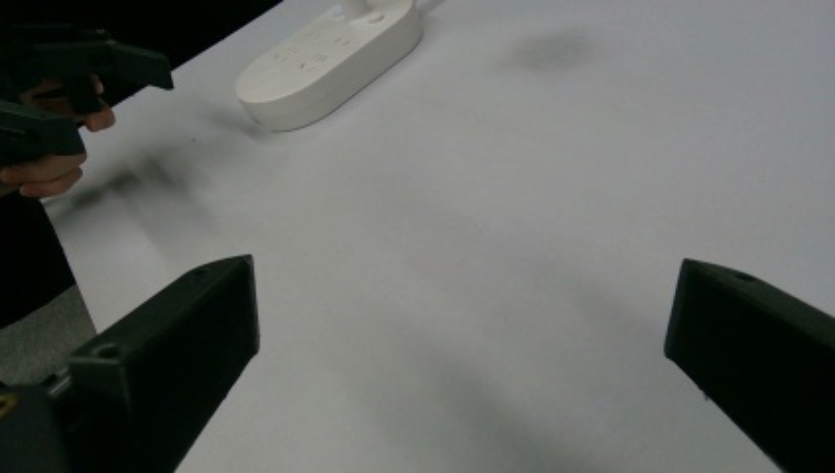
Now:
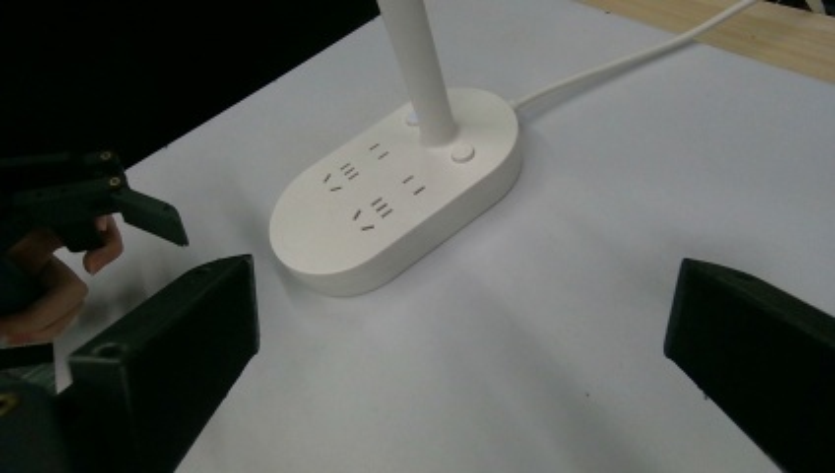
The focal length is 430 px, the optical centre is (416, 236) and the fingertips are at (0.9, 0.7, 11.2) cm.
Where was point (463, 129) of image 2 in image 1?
[375, 8]
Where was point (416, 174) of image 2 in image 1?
[342, 36]
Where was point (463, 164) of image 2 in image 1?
[376, 23]
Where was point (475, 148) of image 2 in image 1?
[383, 13]
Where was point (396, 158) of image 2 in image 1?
[328, 33]
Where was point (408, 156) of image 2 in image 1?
[336, 30]
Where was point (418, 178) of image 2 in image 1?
[344, 37]
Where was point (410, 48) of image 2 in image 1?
out of view
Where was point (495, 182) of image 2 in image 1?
[401, 33]
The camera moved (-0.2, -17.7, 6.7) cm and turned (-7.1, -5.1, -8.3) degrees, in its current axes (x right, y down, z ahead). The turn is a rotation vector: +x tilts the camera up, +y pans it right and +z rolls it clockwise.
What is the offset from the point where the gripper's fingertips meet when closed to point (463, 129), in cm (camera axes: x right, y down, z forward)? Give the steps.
Match in image 1: (375, 8)
Lens distortion: small
Corrected for the turn = (375, 8) rotated by (7.1, 5.1, 8.3) degrees = (452, -66)
Disparity in y = -66 - 129 = -195 px
Pixels from centre = -66 - 236 = -302 px
Depth = (focal length × move down - pixels from centre × move ahead) / disparity = (430 × (-17.7) - (-302) × 6.7) / (-195) = (-7611 - (-2023.4)) / (-195) = -5587.6 / (-195) = 28.7 cm
Right of the camera = (x - centre x) × depth / focal length = (463 - 416) × 28.7 / 430 = 3.1 cm
Down from the camera = (y - centre y) × depth / focal length = (129 - 236) × 28.7 / 430 = -7.1 cm
From the fingertips = (right, down, depth) - fingertips = (3.1, -7.1, 28.7) - (0.9, 0.7, 11.2) = (2.2, -7.8, 17.5) cm
If I closed now, would that point be between the fingertips? no
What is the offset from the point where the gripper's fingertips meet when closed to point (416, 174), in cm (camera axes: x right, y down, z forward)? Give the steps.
Match in image 1: (342, 36)
Lens distortion: small
Corrected for the turn = (342, 36) rotated by (7.1, 5.1, 8.3) degrees = (412, -37)
Disparity in y = -37 - 174 = -211 px
Pixels from centre = -37 - 236 = -273 px
Depth = (focal length × move down - pixels from centre × move ahead) / disparity = (430 × (-17.7) - (-273) × 6.7) / (-211) = (-7611 - (-1829.1)) / (-211) = -5781.9 / (-211) = 27.4 cm
Right of the camera = (x - centre x) × depth / focal length = (416 - 416) × 27.4 / 430 = 0.0 cm
Down from the camera = (y - centre y) × depth / focal length = (174 - 236) × 27.4 / 430 = -4.0 cm
From the fingertips = (right, down, depth) - fingertips = (0.0, -4.0, 27.4) - (0.9, 0.7, 11.2) = (-0.9, -4.7, 16.2) cm
If I closed now, would that point be between the fingertips? no
